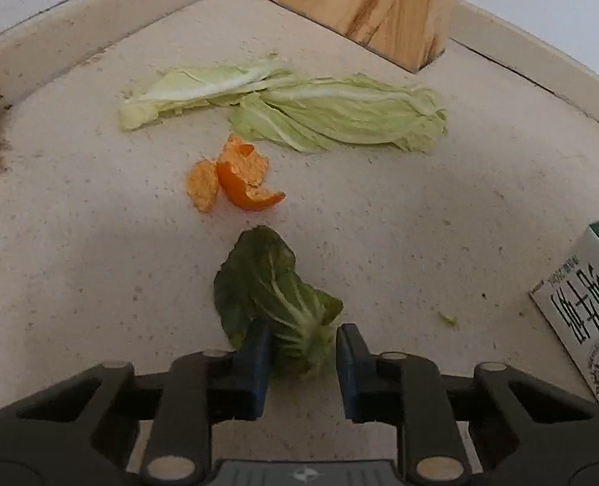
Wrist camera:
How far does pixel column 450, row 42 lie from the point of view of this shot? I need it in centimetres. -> 39.5 cm
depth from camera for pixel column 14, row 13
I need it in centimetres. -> 20.1 cm
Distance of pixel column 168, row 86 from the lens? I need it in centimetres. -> 22.3 cm
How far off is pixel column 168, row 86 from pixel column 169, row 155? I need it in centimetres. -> 3.7 cm
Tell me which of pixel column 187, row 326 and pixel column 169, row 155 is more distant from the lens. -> pixel column 169, row 155
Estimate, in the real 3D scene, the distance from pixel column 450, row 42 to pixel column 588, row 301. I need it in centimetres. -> 30.7 cm
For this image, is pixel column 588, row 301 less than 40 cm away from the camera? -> yes
